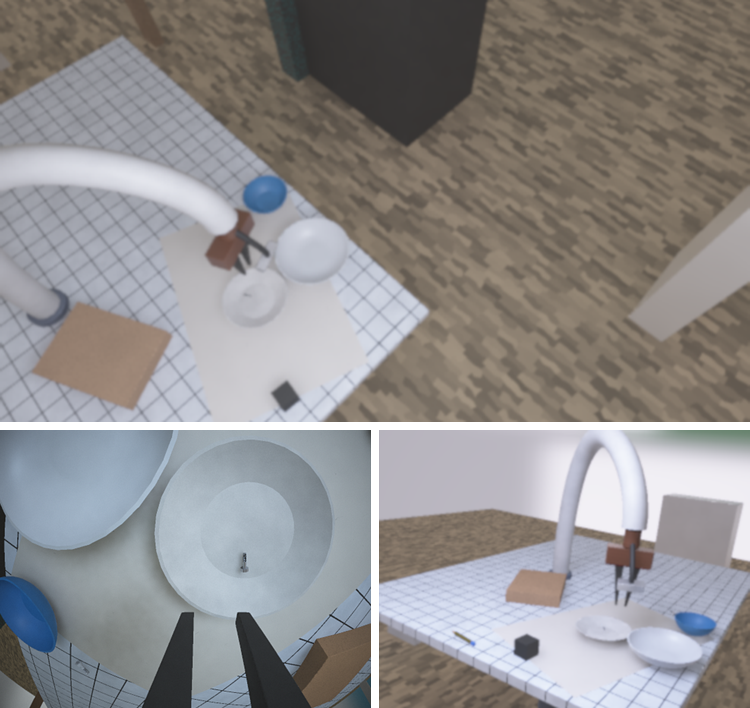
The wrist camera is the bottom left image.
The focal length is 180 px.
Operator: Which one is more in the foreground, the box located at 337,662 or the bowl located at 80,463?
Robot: the bowl
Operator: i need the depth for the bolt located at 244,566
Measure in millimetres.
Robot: 152 mm
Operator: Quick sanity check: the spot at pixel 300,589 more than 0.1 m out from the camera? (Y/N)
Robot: Y
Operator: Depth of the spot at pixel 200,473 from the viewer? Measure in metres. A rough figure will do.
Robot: 0.11 m
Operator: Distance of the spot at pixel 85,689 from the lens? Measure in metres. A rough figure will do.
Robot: 0.29 m
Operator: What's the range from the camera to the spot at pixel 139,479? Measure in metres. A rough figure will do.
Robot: 0.11 m
